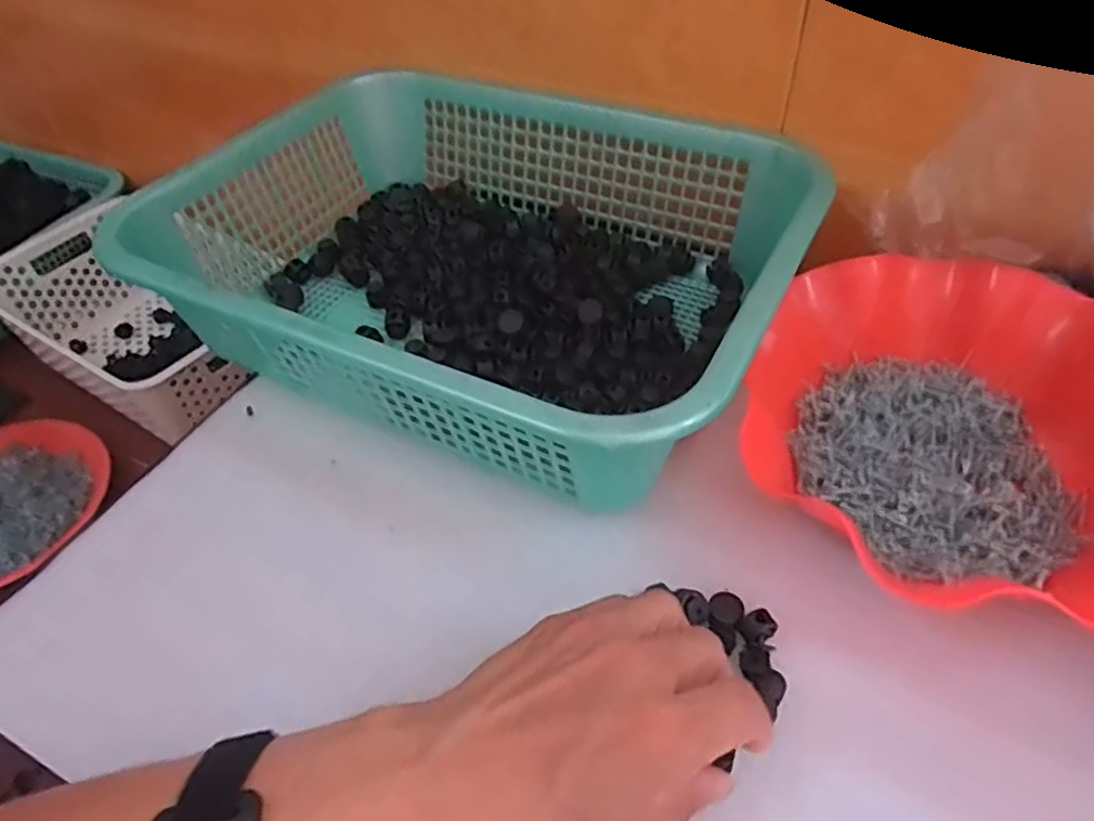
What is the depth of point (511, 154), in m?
0.423
